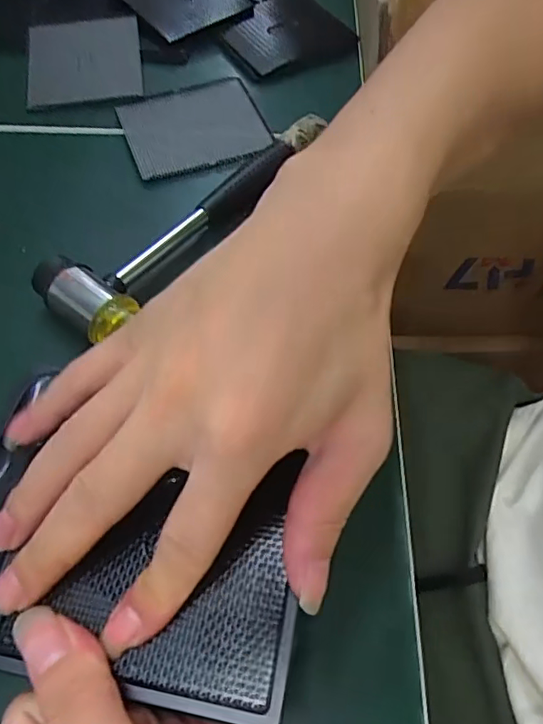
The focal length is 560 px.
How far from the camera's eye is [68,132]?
44.3 cm

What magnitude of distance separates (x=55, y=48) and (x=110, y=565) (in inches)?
17.94

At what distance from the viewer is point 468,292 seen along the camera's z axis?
628 millimetres

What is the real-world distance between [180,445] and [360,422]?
6.1cm

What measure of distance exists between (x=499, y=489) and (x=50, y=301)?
0.382m

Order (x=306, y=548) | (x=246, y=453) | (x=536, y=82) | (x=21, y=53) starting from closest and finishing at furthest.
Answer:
(x=246, y=453)
(x=306, y=548)
(x=536, y=82)
(x=21, y=53)

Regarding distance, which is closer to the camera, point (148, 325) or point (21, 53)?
point (148, 325)

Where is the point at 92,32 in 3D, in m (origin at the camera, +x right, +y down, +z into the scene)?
(-0.153, -0.283, 0.480)

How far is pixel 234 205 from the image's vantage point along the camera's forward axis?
1.338 ft

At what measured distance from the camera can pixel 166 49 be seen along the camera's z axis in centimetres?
48.9

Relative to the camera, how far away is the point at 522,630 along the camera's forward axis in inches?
15.15

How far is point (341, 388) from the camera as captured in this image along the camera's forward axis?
0.598ft

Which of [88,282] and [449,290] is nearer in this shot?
[88,282]

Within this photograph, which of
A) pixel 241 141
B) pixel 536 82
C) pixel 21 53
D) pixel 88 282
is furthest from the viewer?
pixel 21 53

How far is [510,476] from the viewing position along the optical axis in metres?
0.468

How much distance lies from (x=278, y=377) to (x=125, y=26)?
0.452 metres

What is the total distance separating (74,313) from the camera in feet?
1.108

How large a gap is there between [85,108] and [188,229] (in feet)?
0.562

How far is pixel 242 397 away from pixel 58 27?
472 mm

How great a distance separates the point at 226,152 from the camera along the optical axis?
0.434 metres

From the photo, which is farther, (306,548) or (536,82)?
(536,82)

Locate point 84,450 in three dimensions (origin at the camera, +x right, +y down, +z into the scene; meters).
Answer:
(-0.064, 0.031, 0.193)

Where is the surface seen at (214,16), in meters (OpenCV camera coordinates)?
(-0.051, -0.309, 0.499)
